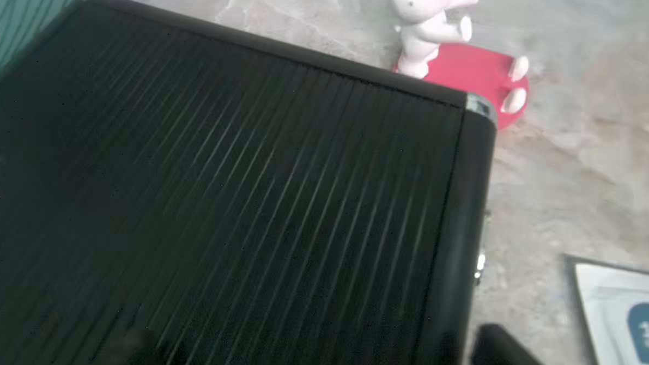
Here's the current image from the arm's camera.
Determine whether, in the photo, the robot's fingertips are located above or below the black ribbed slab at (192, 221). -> Below.
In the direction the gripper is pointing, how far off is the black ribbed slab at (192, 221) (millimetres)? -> 36 millimetres.
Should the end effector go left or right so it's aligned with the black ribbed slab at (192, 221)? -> Left.
